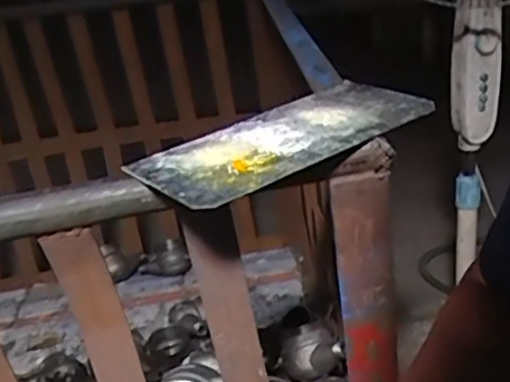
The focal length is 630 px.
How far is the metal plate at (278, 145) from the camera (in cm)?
49.5
